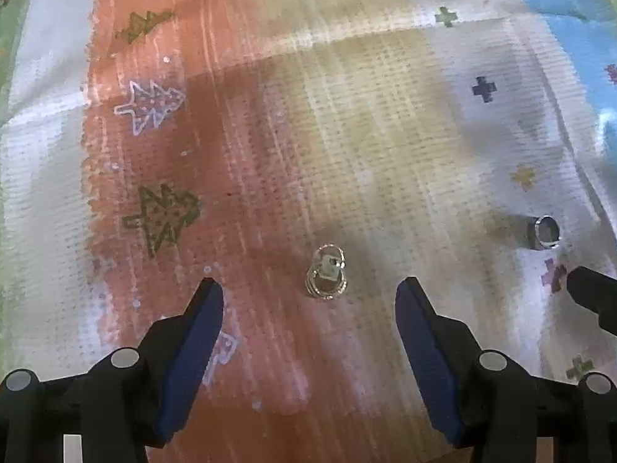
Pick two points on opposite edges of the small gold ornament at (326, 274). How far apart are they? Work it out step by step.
Physical size ~ 2.6 cm
Endpoints: (326, 244), (326, 299)
Size in the image = 299 - 244 = 55 px
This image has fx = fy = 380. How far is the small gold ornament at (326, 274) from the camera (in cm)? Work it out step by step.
Depth = focal length * physical size / size in the image = 380 * 2.6 / 55 = 18.0 cm
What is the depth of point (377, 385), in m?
0.161
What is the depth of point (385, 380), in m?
0.161
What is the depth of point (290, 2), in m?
0.223
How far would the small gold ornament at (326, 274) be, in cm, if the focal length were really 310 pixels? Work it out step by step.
Depth = focal length * physical size / size in the image = 310 * 2.6 / 55 = 14.7 cm
